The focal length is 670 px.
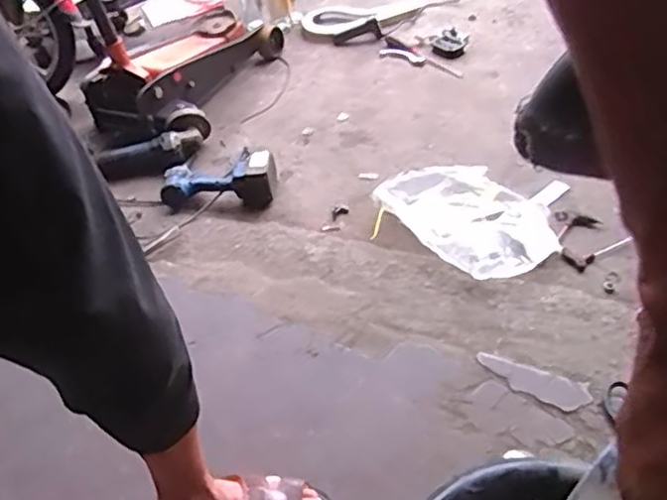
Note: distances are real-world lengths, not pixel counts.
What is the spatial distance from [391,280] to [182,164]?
1.943 ft

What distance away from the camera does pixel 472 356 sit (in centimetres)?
104.1

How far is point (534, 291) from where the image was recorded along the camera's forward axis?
3.770 feet

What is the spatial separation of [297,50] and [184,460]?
1424 mm

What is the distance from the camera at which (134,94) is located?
1541mm

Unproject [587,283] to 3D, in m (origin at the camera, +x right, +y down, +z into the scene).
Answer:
(0.439, 0.058, 1.162)

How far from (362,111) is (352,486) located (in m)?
1.019

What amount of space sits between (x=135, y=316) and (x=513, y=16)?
1.723m

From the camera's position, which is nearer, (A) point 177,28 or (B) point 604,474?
(B) point 604,474

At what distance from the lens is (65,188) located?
47.0cm

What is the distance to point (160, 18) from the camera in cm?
219.3

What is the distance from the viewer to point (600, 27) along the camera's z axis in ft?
0.596

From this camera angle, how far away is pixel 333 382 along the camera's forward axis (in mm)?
1033

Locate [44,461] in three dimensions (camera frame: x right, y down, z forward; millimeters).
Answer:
(-428, 313, 993)

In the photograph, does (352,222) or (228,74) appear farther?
(228,74)

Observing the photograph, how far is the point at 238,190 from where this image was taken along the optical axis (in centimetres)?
141.9

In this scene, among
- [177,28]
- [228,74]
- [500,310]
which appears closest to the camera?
[500,310]

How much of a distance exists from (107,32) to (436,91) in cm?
79.3

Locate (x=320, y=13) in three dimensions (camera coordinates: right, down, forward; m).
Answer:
(-0.042, -0.746, 2.117)

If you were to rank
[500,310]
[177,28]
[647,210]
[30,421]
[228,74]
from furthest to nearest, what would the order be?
[177,28] → [228,74] → [500,310] → [30,421] → [647,210]

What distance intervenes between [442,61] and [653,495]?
1.710m

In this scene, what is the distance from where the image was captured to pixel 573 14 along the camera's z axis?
0.615 ft

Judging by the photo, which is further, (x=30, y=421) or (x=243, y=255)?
(x=243, y=255)
